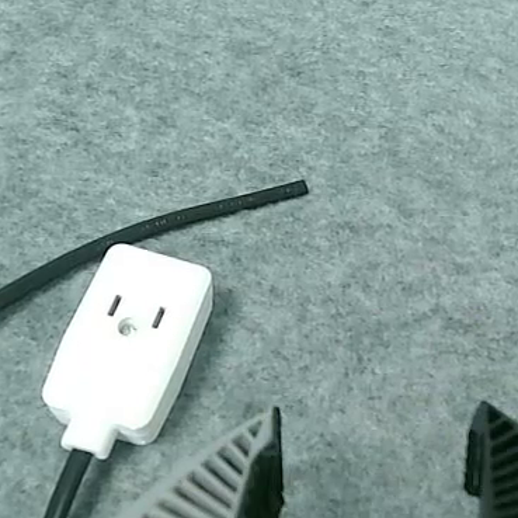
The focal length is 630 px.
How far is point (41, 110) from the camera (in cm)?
21.9
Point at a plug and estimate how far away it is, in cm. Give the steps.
Pixel: (129, 341)
Edge pixels: (86, 451), (164, 256)
Apparent size = sqrt((164 - 86)^2 + (451 - 256)^2) = 210 px
Real size: about 5.4 cm
Distance from the camera = focal length * real size / apparent size = 630 * 5.4 / 210 = 16.2 cm
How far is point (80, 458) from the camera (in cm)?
15.1
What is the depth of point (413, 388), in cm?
18.9
